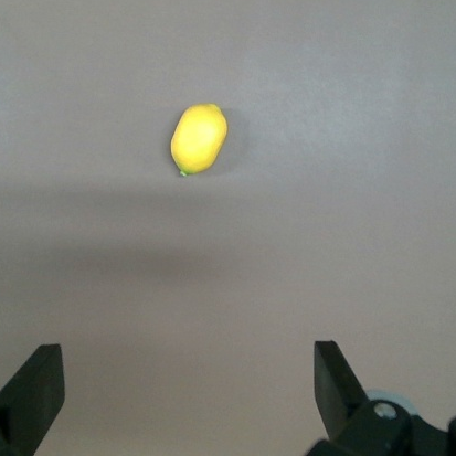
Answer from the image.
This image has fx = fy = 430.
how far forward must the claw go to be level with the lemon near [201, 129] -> 32.6 centimetres
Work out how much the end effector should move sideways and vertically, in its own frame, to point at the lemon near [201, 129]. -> left by 0.5 centimetres; up by 9.3 centimetres
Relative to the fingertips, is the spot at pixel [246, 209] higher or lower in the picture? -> higher
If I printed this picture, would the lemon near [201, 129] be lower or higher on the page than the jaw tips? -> higher
